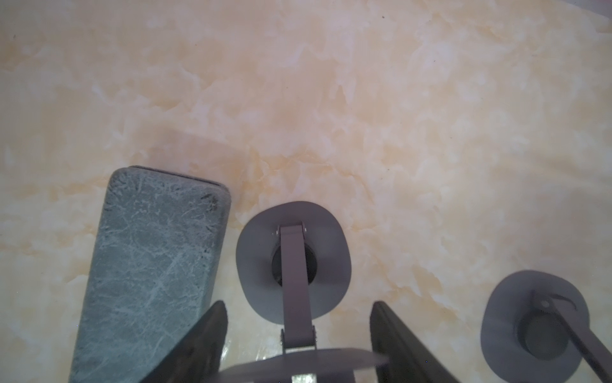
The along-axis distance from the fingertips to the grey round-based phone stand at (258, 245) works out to 6.1 centimeters.
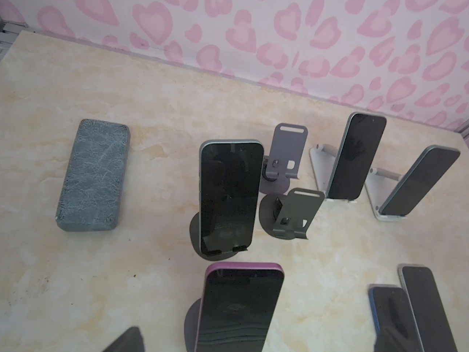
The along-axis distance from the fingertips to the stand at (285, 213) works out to 25.5 centimeters.
